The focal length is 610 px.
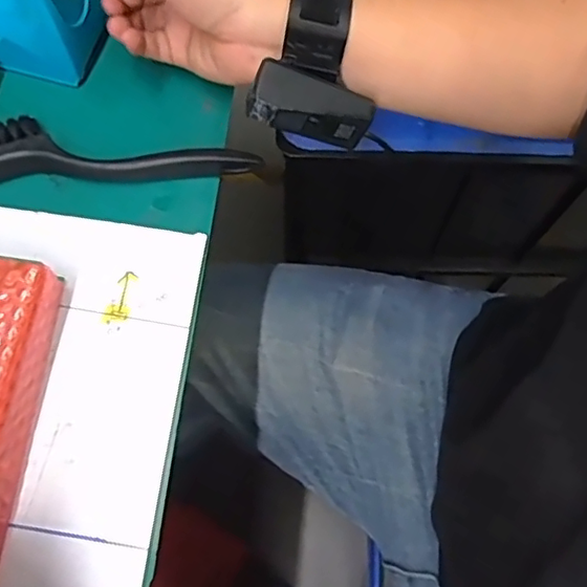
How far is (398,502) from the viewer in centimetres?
48.2

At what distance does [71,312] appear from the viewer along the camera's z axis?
0.362 metres

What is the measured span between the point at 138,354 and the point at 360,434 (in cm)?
22.5

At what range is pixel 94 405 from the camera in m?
0.345

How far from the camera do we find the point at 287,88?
33.2cm

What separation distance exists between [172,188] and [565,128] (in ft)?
0.808

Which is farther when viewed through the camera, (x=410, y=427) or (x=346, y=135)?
(x=410, y=427)

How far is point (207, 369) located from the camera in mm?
576

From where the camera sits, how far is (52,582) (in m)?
0.315

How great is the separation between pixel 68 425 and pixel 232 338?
0.233m

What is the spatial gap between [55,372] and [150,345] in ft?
0.175

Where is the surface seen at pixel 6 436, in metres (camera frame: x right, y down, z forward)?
(-0.140, 0.070, 0.312)

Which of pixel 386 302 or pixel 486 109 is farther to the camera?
pixel 386 302

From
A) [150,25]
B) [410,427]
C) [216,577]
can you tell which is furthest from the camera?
[216,577]

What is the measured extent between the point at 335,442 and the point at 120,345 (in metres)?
0.245

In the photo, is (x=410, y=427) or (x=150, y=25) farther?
(x=410, y=427)

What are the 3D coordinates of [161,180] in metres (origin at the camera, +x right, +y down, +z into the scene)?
(-0.082, -0.072, 0.390)

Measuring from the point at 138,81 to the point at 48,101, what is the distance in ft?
0.206

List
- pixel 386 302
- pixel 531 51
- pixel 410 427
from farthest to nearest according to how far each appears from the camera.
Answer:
pixel 386 302, pixel 410 427, pixel 531 51

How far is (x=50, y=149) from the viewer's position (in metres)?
0.380

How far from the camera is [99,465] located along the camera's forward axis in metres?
0.333

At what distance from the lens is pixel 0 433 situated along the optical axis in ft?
1.010

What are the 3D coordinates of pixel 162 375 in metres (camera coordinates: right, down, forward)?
(-0.073, 0.046, 0.351)
